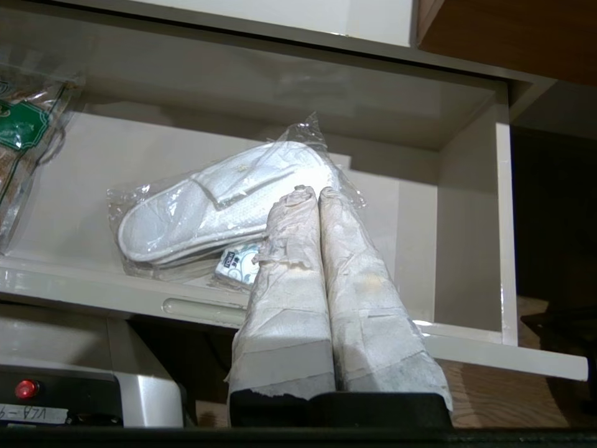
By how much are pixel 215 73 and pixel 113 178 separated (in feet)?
0.64

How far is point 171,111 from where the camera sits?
0.56 meters

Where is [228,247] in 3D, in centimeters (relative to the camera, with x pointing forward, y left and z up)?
(46.7, 8.2, -2.8)

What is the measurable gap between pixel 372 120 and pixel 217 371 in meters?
0.60

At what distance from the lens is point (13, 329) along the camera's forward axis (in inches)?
22.83

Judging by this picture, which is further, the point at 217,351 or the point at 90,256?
the point at 217,351

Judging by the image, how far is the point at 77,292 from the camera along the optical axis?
12.61 inches

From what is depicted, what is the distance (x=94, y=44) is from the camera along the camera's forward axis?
44.1cm

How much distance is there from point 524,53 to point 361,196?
0.787ft

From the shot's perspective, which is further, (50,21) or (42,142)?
(42,142)

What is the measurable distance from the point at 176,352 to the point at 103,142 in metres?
0.48

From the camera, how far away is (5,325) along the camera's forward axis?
0.58 m

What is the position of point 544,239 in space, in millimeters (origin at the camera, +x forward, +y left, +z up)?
(983, -593, -39)

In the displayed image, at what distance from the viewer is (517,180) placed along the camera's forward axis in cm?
103.1

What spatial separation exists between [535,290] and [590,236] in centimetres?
21.9

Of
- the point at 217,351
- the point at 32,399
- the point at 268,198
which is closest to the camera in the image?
the point at 268,198

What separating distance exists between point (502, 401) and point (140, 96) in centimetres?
91.5

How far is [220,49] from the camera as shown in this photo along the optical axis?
0.43 metres

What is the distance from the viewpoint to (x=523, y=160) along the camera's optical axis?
1.05 m

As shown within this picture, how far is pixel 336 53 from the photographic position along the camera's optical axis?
420 millimetres

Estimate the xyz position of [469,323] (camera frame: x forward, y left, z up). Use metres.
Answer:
(0.433, -0.182, -0.107)

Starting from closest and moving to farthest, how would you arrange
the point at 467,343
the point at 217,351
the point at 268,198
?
the point at 467,343
the point at 268,198
the point at 217,351

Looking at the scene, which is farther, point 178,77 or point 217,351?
point 217,351
